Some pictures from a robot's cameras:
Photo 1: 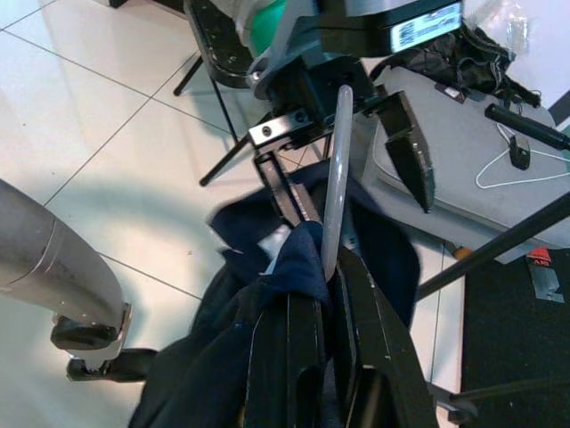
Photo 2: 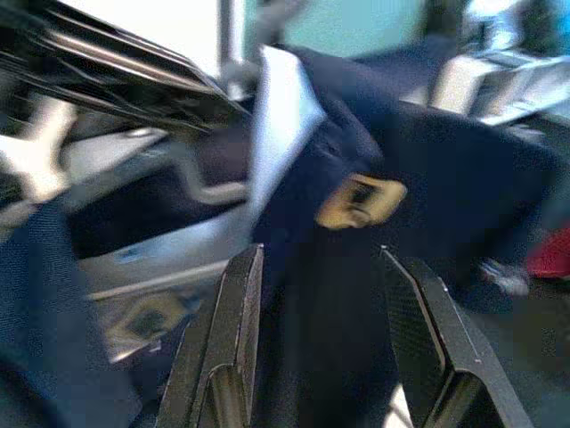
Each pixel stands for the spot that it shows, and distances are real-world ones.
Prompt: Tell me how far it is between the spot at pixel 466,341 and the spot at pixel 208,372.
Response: 0.049 meters

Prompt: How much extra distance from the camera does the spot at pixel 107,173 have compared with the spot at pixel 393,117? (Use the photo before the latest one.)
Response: 0.775 meters

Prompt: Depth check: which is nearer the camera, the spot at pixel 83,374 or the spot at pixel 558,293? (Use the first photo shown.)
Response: The spot at pixel 83,374

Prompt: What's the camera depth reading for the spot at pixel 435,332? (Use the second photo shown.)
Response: 0.072 meters

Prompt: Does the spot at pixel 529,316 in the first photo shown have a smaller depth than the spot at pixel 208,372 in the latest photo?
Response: No

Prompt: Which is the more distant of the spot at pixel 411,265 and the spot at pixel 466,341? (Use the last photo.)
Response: The spot at pixel 411,265

